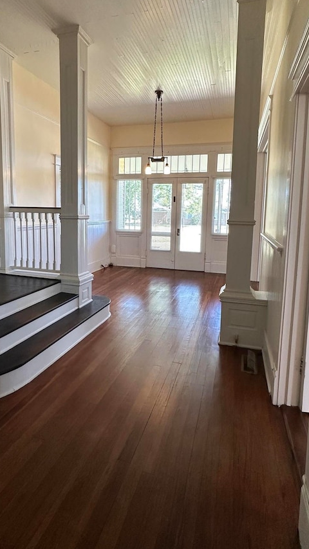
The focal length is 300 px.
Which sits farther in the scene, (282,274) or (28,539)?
(282,274)

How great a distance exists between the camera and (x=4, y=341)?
2505 mm

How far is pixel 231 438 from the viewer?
1986 millimetres

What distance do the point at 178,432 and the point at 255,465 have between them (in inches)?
18.3

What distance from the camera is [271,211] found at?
3236mm

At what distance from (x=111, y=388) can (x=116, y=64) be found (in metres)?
4.09

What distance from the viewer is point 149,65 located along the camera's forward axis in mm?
3970

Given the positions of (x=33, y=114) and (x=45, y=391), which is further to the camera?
(x=33, y=114)

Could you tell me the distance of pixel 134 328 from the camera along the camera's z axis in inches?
143

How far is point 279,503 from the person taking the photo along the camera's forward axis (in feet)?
5.20

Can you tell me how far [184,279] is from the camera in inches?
241

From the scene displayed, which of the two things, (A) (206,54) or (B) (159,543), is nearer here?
(B) (159,543)

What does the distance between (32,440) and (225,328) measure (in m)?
2.01

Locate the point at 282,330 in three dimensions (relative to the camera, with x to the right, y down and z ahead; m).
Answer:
(0.90, 0.38, 2.21)

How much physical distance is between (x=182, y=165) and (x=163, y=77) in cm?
234

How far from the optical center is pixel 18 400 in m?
2.25

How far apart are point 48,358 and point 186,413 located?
1.30 m

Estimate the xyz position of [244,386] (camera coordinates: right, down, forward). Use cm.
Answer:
(72, 88, 255)

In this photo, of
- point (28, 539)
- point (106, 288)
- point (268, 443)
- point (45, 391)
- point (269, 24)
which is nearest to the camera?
point (28, 539)

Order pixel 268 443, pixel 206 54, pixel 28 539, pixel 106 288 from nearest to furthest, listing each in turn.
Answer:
pixel 28 539 → pixel 268 443 → pixel 206 54 → pixel 106 288

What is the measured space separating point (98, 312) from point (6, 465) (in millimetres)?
1975

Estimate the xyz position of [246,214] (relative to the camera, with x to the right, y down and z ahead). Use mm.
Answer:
(905, -605, 2936)

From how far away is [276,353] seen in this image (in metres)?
2.40
